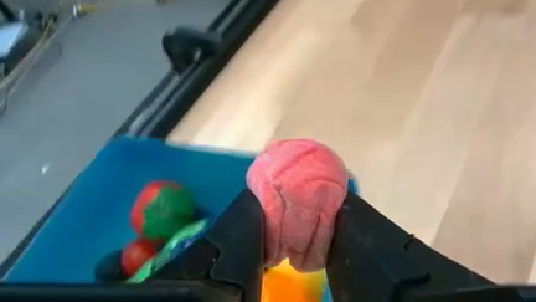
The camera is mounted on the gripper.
Measured end to end, the pink cloth is approximately 3.1 cm.
To grasp the pink cloth, the gripper must open about 1.9 cm.
